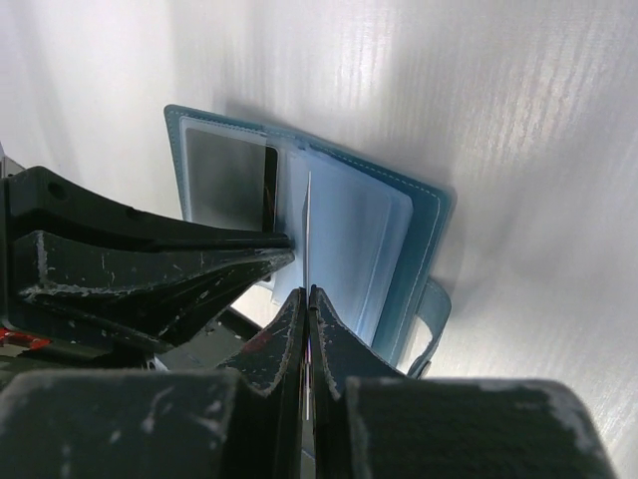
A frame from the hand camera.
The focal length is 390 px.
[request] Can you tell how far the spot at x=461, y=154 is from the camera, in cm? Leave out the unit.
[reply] 14.4
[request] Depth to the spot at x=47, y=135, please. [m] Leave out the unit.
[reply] 0.437
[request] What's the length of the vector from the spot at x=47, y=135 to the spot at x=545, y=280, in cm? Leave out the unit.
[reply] 50.8
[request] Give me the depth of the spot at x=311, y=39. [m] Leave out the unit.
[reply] 0.169
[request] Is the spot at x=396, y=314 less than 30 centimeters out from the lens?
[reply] Yes
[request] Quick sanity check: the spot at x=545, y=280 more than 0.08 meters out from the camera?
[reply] Yes
